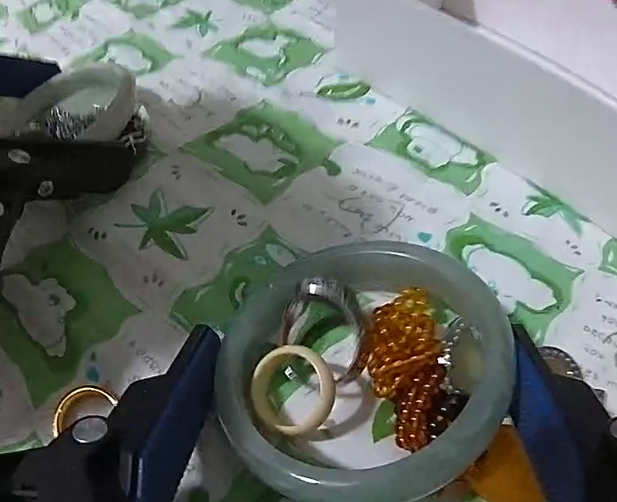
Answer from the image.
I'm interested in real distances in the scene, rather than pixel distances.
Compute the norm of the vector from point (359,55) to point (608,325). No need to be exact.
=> A straight line from point (359,55) to point (608,325) would be 0.14 metres long.
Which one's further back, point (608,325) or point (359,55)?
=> Of point (608,325) and point (359,55), the more remote from the camera is point (359,55).
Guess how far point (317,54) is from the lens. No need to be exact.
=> Measured from the camera, point (317,54) is 0.21 metres away.
